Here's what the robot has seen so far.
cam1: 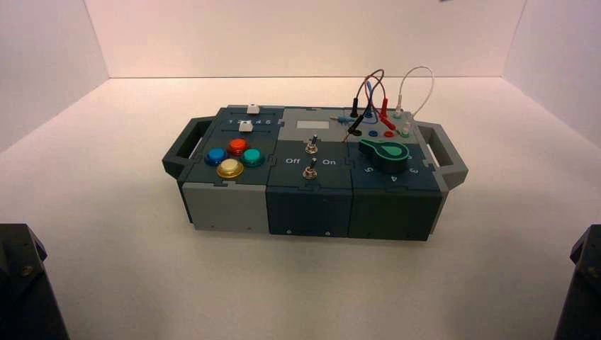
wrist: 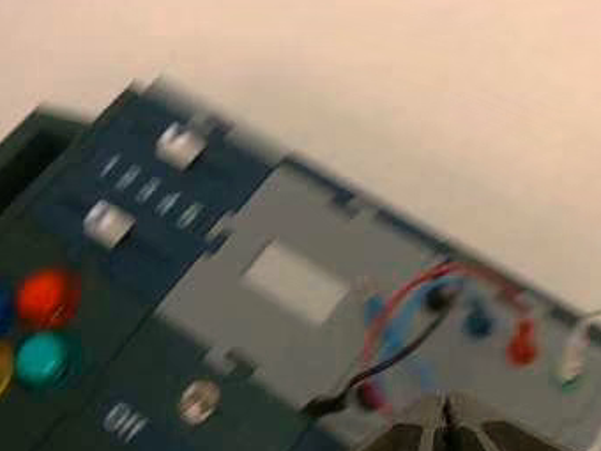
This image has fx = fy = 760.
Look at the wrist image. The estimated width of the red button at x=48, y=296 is 3 cm.
